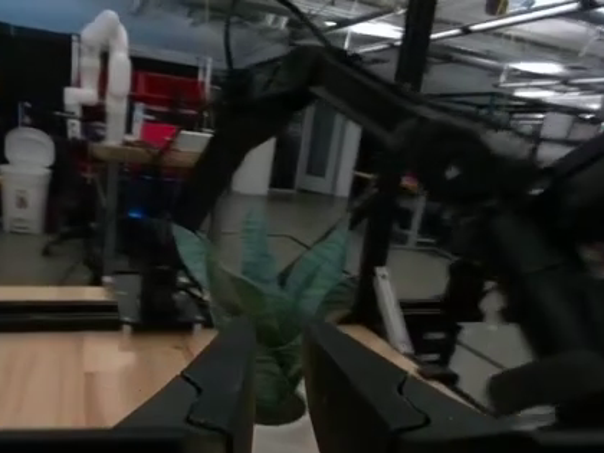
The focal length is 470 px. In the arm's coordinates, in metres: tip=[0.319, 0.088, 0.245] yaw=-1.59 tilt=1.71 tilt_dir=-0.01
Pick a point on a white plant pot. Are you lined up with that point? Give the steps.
White plant pot: pixel (279, 440)
Going straight down, the gripper lands: below the picture
Gap right in the picture ≈ 0.040 m
Gap up in the picture ≈ 0.259 m
Picture right, in the arm's axes = (cos(yaw), sin(yaw)) = (cos(-1.59), sin(-1.59)) = (-0.019, -1.000)
Picture up, in the arm's axes = (-sin(yaw), cos(yaw)) = (1.000, -0.019)
Move = gap right × picture right + gap up × picture up = 0.040 × (-0.019, -1.000) + 0.259 × (1.000, -0.019) = (0.258, -0.045) m
New position = tip + move = (0.319, 0.088) + (0.258, -0.045) = (0.577, 0.043) m
Length of the move = √(0.258² + (-0.045)²) = 0.262 m
Lined up (within 0.02 m)? 0.262 ≥ 0.02, so no
